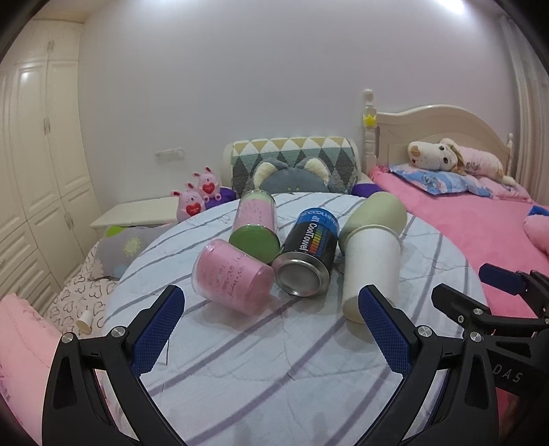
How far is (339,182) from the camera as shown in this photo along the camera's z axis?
1041mm

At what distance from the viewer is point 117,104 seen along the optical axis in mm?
1094

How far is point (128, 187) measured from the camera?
143.4cm

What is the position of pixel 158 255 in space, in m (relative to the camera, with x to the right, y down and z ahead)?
(-0.190, 0.051, 0.323)

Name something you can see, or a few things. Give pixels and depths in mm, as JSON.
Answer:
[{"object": "white cup", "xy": [372, 268], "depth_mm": 181}]

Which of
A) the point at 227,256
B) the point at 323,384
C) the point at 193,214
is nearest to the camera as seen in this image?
the point at 323,384

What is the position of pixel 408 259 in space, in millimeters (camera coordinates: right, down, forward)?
(200, 49, 257)

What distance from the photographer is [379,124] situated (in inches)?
41.47

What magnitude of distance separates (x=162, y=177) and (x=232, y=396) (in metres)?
1.546

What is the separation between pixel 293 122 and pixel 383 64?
73.1cm

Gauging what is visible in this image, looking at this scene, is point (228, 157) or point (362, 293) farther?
point (228, 157)

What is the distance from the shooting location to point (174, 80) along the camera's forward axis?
3.375 ft

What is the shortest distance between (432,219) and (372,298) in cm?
79.7

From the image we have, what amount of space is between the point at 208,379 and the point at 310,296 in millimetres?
138

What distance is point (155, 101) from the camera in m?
1.104

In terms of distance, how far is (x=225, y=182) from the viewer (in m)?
1.144

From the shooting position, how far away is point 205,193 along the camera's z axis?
3.090ft

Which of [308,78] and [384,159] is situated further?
[384,159]
